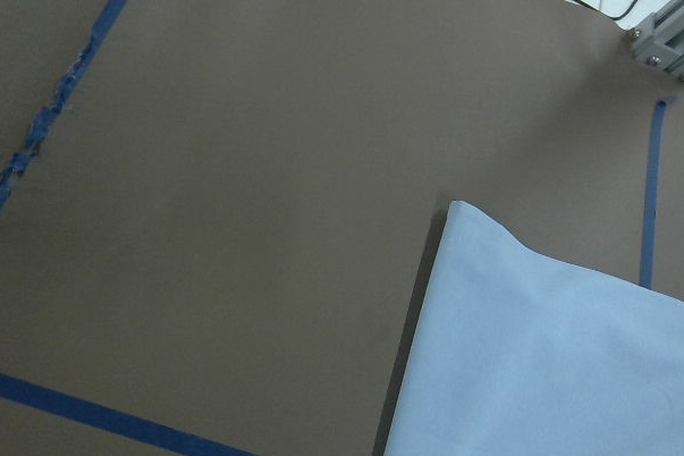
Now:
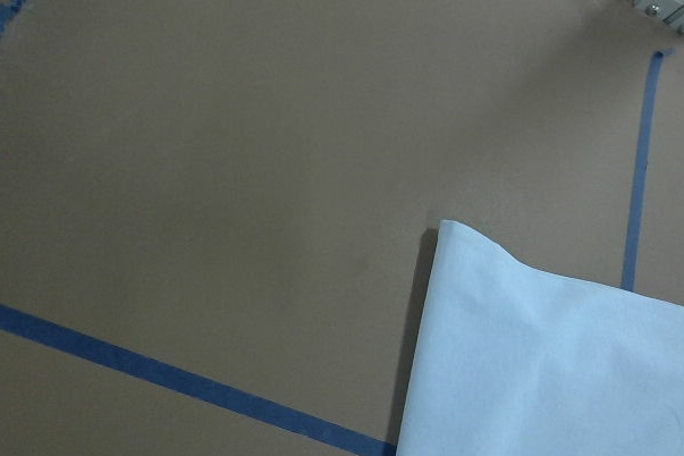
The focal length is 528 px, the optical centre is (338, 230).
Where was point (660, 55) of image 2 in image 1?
[663, 103]
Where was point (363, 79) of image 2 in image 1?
[377, 152]
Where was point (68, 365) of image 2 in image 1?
[117, 445]
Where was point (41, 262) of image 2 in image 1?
[89, 348]
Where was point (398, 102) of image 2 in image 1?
[411, 171]
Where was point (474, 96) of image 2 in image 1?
[483, 160]
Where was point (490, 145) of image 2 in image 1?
[501, 206]
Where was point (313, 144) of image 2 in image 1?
[333, 218]
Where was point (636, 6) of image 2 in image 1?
[637, 58]
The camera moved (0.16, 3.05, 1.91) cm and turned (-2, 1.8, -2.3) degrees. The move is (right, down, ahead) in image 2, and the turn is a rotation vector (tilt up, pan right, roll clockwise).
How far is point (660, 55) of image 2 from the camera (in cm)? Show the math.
Match in image 1: (663, 103)
Lens distortion: small
Corrected for the turn = (663, 103) rotated by (2, -1.8, 2.3) degrees = (648, 99)
Shift in y = 99 - 55 = 44 px
Pixels from centre = 99 - 230 = -131 px
Depth = (focal length * move down - pixels from centre * move ahead) / shift = (528 * 3.05 - (-131) * 1.91) / 44 = (1610.4 - (-250.21)) / 44 = 1860.61 / 44 = 42.3 cm
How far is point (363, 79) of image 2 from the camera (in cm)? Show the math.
Match in image 1: (377, 152)
Lens distortion: small
Corrected for the turn = (377, 152) rotated by (2, -1.8, 2.3) degrees = (364, 135)
Shift in y = 135 - 79 = 56 px
Pixels from centre = 135 - 230 = -95 px
Depth = (focal length * move down - pixels from centre * move ahead) / shift = (528 * 3.05 - (-95) * 1.91) / 56 = (1610.4 - (-181.45)) / 56 = 1791.85 / 56 = 32.0 cm
